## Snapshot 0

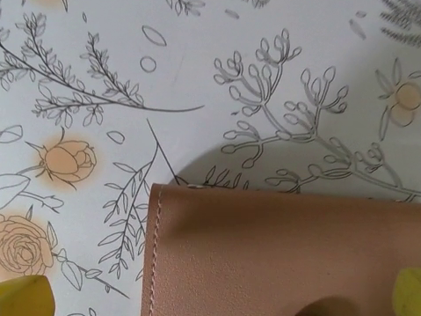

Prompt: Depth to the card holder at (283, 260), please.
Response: It's about 0.107 meters away.

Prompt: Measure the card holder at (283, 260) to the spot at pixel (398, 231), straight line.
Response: About 0.039 meters, straight-line.

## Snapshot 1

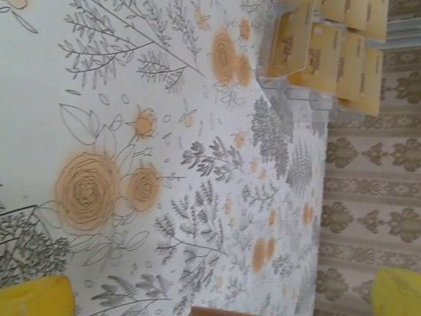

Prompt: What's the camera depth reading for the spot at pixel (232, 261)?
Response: The spot at pixel (232, 261) sits about 0.325 meters away.

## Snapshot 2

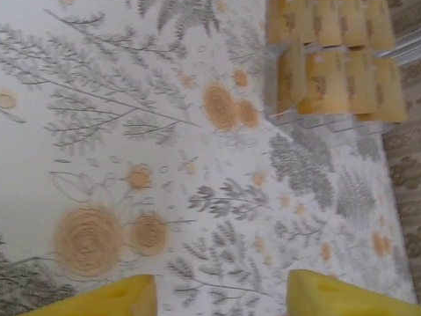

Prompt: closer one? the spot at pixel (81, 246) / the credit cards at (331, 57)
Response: That's the spot at pixel (81, 246).

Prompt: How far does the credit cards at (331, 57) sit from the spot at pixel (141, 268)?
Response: approx 0.315 meters

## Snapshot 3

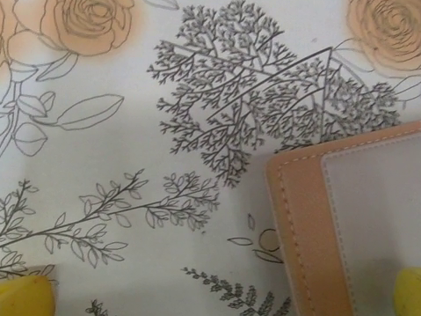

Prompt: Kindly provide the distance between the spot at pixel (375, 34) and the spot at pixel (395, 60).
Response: Just about 0.012 meters.

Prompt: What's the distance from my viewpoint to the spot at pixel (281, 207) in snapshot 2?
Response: It's roughly 0.351 meters from the lens.

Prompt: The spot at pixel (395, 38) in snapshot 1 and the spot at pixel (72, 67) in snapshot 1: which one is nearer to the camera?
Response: Looks like the spot at pixel (72, 67) in snapshot 1.

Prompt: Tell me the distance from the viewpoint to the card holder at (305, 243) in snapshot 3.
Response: Roughly 0.101 meters.

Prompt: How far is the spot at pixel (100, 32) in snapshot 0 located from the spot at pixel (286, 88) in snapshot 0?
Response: Around 0.075 meters.

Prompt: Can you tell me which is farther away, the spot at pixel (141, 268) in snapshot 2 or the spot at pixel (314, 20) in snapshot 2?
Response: The farther one is the spot at pixel (314, 20) in snapshot 2.

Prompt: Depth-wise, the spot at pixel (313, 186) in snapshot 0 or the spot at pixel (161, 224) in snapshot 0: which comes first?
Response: Should be the spot at pixel (161, 224) in snapshot 0.

